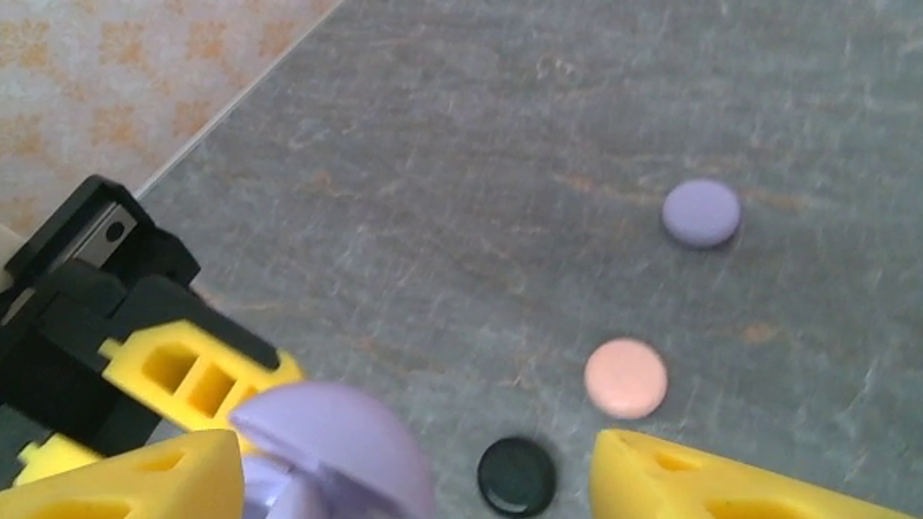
Input: Answer right or left: which side of the lilac disc located at column 703, row 208 is the gripper on in the image?
Output: Left.
Input: Considering only the image's vertical axis, to reach the pink disc located at column 624, row 374, which way does the lilac disc located at column 703, row 208 need to move?
Output: Down.
Input: Hey, can you tell me whether the pink disc located at column 624, row 374 is to the left of the gripper?
Output: No.
